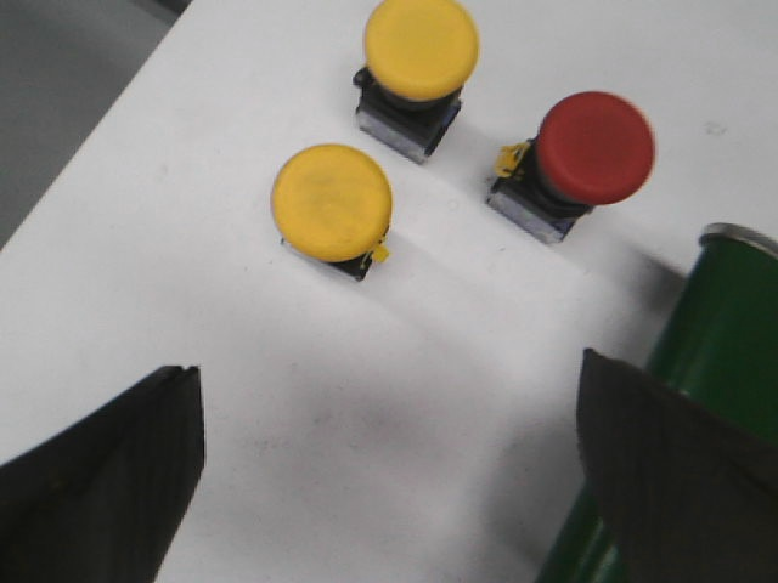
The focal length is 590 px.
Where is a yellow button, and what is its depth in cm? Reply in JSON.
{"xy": [419, 41], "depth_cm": 19.6}
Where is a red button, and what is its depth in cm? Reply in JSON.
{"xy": [596, 140], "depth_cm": 19.4}
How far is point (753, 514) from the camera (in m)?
0.068
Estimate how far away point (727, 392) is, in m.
0.186
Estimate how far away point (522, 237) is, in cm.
26.3
